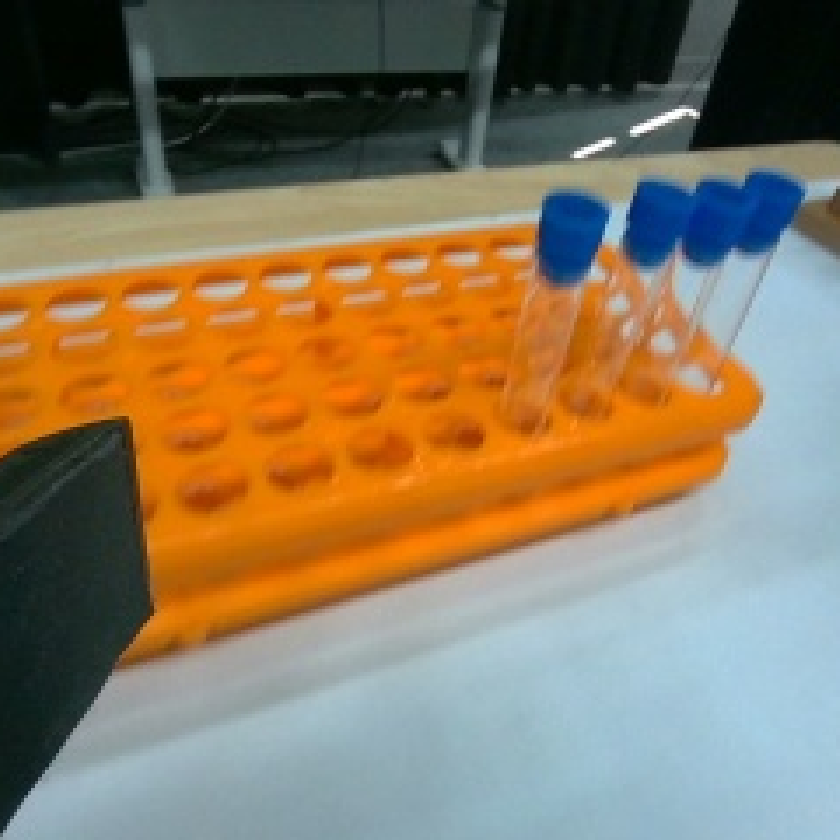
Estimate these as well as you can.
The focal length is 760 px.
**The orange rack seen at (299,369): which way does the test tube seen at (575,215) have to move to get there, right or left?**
Left

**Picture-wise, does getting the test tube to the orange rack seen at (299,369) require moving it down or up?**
Down

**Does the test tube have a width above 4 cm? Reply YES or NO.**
NO

